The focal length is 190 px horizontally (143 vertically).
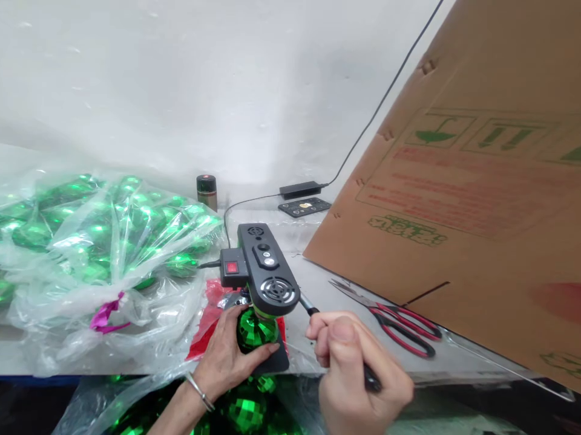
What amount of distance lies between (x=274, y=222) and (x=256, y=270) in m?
0.29

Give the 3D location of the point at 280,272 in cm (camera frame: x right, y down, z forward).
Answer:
(-1.2, 8.3, 22.1)

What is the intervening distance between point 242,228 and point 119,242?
0.25 meters

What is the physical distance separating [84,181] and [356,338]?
704 millimetres

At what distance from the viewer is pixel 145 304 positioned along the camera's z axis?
11.12 inches

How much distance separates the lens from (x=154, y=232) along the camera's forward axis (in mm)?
342

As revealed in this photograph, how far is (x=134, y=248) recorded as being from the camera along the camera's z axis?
0.30 m

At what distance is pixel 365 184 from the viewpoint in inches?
15.21

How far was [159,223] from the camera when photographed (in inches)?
14.00

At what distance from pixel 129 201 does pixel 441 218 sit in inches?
24.02

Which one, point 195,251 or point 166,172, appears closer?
point 195,251

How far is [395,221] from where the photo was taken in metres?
0.40

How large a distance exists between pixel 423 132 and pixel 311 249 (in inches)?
14.05

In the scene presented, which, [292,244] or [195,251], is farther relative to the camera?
[292,244]

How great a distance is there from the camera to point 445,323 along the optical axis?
489 millimetres

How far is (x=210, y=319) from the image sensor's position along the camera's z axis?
32.9 cm

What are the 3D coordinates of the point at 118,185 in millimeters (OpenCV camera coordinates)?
(-452, -115, 404)

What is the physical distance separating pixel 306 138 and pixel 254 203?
1.088ft

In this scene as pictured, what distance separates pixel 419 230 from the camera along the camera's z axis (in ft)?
1.30

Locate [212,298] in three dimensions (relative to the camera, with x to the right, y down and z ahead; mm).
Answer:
(-163, 230, 372)

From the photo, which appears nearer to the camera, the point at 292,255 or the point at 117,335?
the point at 117,335
